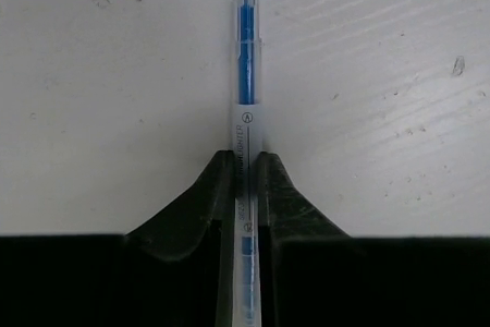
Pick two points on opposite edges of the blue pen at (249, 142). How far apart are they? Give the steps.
True span: about 1.0 cm
Endpoints: (232, 142), (261, 142)
Span in pixels = 261 - 232 = 29 px
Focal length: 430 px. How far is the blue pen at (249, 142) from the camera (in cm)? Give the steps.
Depth = focal length * true span / span in pixels = 430 * 1.0 / 29 = 14.8 cm
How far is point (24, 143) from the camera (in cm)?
15.0
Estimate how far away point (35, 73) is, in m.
0.143
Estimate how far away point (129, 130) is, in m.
0.148
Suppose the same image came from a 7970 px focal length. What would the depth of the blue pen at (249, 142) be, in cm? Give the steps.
Depth = focal length * true span / span in pixels = 7970 * 1.0 / 29 = 274.8 cm
